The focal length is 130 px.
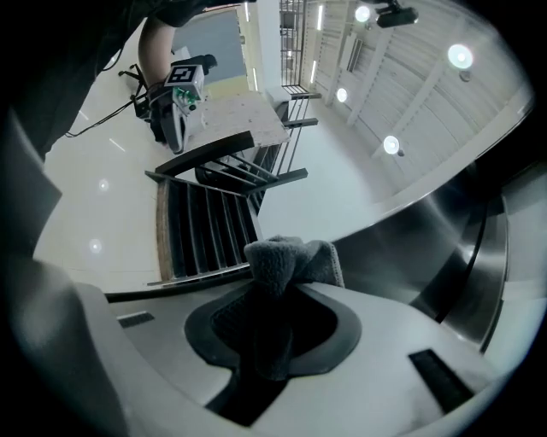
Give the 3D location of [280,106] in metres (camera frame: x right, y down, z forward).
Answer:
(0.208, -3.304, 3.217)

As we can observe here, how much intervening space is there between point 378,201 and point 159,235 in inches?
196.19

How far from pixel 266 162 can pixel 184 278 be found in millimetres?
2608

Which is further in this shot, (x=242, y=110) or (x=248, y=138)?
(x=242, y=110)

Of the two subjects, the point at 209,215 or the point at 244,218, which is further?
the point at 244,218

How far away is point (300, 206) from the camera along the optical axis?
326.4 centimetres

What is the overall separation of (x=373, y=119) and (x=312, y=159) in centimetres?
268.5

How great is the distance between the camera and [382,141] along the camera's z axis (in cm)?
313.1

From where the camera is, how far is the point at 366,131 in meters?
3.564

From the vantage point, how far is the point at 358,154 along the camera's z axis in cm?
372.6

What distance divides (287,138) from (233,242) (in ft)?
5.284

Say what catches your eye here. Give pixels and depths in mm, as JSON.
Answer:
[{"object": "cloth", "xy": [286, 265], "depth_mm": 88}]

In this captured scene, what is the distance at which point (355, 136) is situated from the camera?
3.920 m

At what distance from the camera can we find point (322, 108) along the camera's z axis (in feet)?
13.902

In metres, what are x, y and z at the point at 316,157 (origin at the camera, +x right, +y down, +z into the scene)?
(1.302, -1.751, 3.622)

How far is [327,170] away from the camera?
352.6 centimetres

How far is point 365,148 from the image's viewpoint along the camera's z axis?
12.461ft
